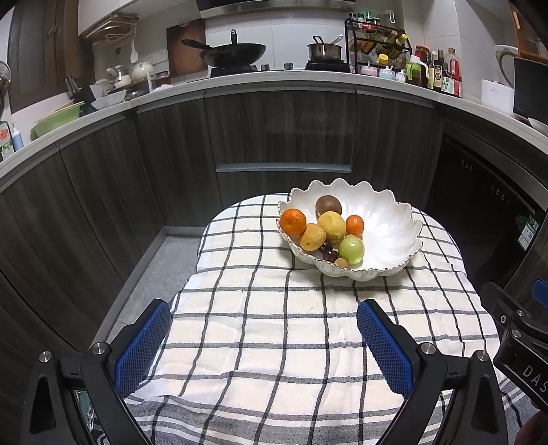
Can you see whether the point at 191,212 or the point at 316,399 is farther from the camera? Return JSON.
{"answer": "point at 191,212"}

Can you see whether the point at 336,224 or the point at 265,144 is farther from the camera? Return JSON.
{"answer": "point at 265,144"}

Can you see whether the point at 309,246 or the point at 120,208 is farther from the camera? Return JSON.
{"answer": "point at 120,208"}

